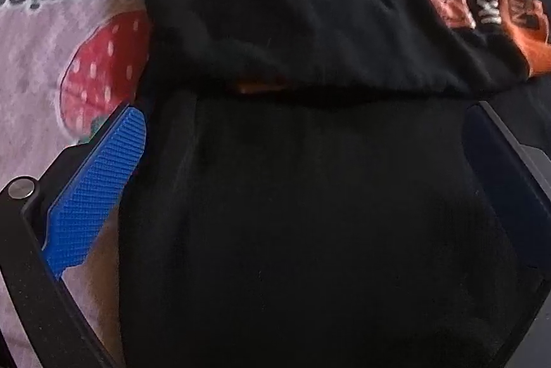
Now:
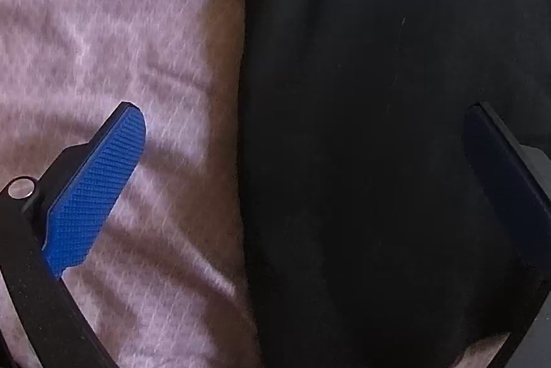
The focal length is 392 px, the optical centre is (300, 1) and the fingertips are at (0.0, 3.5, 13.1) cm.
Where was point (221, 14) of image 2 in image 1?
[102, 255]
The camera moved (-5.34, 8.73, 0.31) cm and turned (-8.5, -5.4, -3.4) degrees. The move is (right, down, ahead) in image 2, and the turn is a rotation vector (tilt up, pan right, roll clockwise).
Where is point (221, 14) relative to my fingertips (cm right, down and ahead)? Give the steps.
Match in image 1: (102, 255)
Lens distortion: too large to triangulate
Depth ~ 16.0 cm
Right of the camera = (x - centre x) * depth / focal length = (221 - 300) * 16.0 / 392 = -3.2 cm
Down from the camera = (y - centre y) * depth / focal length = (14 - 1) * 16.0 / 392 = 0.5 cm
Offset = (right, down, depth) - fingertips = (-3.2, 0.5, 16.0) - (0.0, 3.5, 13.1) = (-3.2, -3.0, 2.9) cm
Would the fingertips close on that exact spot? no
